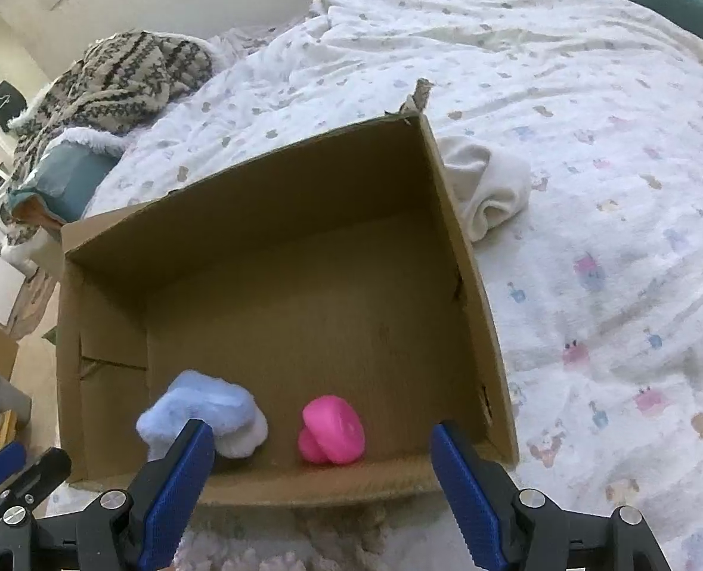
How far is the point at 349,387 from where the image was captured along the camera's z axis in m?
0.246

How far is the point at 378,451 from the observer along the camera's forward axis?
0.221 m

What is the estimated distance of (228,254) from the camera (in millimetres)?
293

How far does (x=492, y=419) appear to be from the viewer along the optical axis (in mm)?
165

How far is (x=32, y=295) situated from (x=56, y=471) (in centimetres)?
264.0

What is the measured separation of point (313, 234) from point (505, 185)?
0.512ft

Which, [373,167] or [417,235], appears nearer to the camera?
[373,167]

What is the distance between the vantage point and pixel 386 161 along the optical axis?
0.216 metres

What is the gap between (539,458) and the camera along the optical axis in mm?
179

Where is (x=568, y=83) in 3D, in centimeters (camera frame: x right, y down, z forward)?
(32.6, -31.3, 41.9)

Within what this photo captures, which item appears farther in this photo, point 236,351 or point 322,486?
point 236,351

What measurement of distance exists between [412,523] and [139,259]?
28.0 cm

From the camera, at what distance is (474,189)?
27.3 cm

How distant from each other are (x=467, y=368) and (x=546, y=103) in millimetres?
376

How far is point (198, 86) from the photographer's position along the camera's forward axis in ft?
2.817

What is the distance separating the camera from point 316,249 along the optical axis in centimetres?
28.6

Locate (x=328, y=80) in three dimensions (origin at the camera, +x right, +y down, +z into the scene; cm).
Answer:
(-4.0, -42.3, 66.8)

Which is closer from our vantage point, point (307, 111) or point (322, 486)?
point (322, 486)

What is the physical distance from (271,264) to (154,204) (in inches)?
4.31

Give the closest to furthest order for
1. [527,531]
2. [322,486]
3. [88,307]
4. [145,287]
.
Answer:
1. [527,531]
2. [322,486]
3. [88,307]
4. [145,287]

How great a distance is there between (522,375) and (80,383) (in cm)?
32.2

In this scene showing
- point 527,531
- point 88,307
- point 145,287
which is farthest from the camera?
point 145,287

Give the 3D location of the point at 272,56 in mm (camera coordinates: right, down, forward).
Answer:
(-191, -608, 811)
